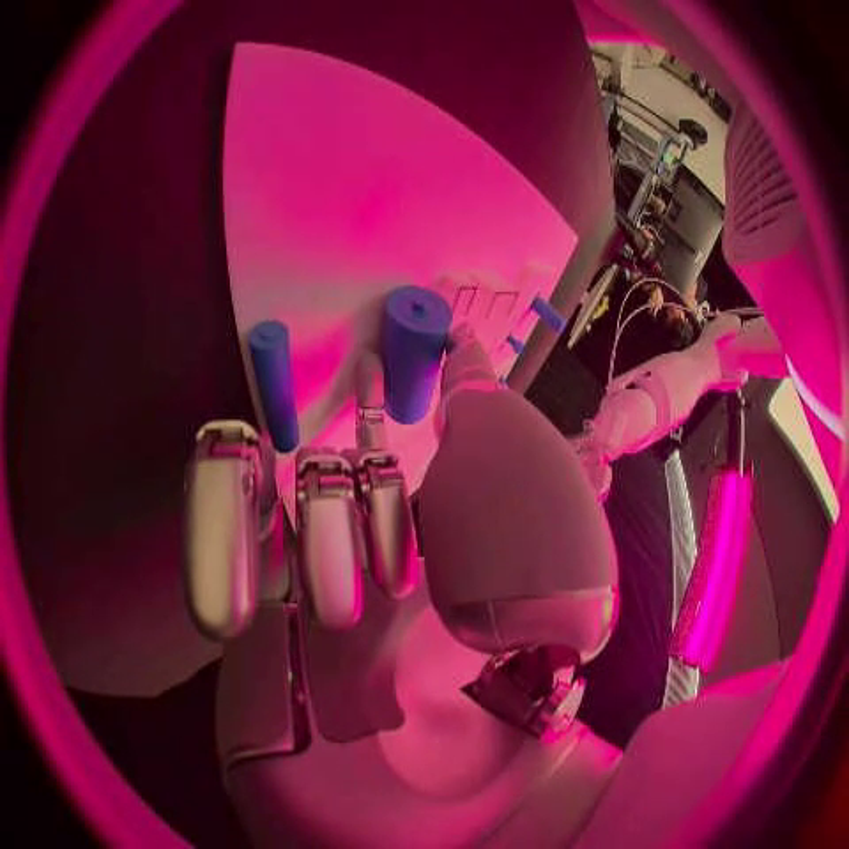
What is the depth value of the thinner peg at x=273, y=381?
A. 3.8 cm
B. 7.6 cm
B

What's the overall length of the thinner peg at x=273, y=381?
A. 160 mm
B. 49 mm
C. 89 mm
B

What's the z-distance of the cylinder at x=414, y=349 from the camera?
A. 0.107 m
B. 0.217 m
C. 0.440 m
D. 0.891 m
A

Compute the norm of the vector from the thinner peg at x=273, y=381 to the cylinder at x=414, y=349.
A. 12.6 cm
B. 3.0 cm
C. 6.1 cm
C

